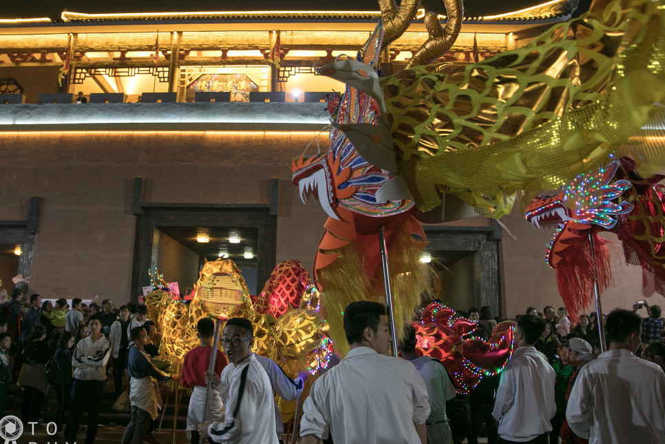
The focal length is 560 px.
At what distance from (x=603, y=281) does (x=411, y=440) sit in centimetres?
239

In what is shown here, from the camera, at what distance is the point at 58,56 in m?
13.0

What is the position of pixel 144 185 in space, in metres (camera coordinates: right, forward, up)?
(-3.72, 10.92, 0.71)

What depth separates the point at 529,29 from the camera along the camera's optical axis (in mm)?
12117

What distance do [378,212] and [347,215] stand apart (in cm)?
20

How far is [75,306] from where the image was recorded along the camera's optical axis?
26.7ft

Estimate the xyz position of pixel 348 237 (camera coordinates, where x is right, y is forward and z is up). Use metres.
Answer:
(0.07, 2.41, -0.07)

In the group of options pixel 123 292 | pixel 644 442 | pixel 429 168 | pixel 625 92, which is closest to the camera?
pixel 625 92

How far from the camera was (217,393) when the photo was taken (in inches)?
131

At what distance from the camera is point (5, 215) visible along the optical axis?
10905 mm

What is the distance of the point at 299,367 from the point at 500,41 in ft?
34.4

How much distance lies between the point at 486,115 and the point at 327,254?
100 cm

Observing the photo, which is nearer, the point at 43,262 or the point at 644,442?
the point at 644,442

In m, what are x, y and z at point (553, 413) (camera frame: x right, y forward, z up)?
(1.18, 3.11, -1.02)

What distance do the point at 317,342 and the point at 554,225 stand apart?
176 centimetres

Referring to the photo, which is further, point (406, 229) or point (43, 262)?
point (43, 262)

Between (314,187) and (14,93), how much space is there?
43.0 ft

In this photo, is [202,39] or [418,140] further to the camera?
[202,39]

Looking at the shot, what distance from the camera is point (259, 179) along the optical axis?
1099 cm

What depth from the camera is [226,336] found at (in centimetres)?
289

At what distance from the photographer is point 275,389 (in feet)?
10.4

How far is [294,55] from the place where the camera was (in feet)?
42.3

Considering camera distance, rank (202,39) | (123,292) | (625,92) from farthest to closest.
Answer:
(202,39)
(123,292)
(625,92)
